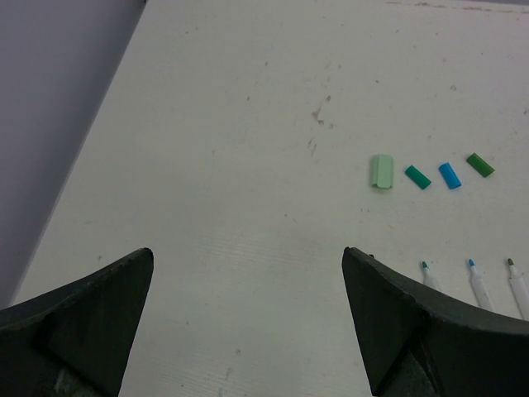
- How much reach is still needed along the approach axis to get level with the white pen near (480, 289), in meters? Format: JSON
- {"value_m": 0.071}
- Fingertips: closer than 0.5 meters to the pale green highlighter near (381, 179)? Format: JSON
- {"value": true}
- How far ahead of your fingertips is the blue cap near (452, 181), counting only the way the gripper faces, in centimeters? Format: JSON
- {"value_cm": 18.0}
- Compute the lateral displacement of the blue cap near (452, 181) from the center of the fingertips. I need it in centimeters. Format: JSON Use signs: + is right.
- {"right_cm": 22.0}
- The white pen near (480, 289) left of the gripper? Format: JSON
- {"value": false}
